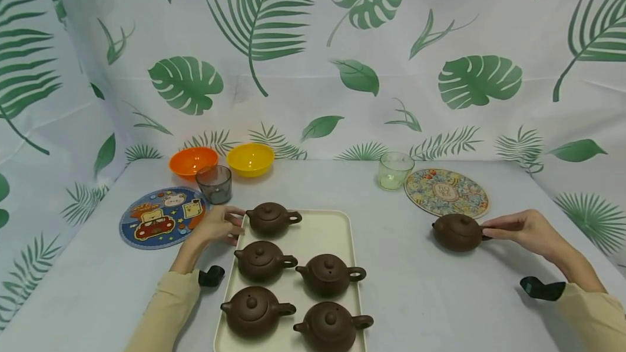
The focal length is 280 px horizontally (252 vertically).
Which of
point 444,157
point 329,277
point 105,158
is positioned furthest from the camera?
point 444,157

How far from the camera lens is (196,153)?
2.210 feet

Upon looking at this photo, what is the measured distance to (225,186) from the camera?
0.580 meters

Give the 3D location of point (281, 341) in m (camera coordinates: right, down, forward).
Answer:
(-0.046, 0.265, 0.408)

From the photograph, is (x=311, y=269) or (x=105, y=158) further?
(x=105, y=158)

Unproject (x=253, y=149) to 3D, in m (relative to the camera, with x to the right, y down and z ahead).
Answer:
(-0.145, -0.072, 0.688)

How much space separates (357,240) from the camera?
21.49 inches

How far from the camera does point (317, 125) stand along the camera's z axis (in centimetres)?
66.1

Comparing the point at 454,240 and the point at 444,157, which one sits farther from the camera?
the point at 444,157

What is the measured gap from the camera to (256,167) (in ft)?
2.260

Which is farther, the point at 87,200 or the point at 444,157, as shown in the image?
the point at 444,157

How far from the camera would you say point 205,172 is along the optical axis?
0.613 meters

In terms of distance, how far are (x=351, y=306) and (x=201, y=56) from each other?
56.2cm

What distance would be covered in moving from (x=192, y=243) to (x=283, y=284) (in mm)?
170

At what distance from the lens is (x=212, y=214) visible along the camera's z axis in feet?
1.624

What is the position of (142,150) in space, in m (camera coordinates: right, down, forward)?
(-0.444, -0.074, 0.713)

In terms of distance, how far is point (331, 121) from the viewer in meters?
0.653

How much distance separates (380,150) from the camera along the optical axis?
0.731 meters

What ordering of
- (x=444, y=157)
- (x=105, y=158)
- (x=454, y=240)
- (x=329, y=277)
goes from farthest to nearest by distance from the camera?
(x=444, y=157), (x=105, y=158), (x=454, y=240), (x=329, y=277)

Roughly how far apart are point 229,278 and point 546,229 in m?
0.517

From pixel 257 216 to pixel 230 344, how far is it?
226mm

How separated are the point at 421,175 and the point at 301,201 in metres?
0.305

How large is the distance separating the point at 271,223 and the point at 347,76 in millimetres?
346
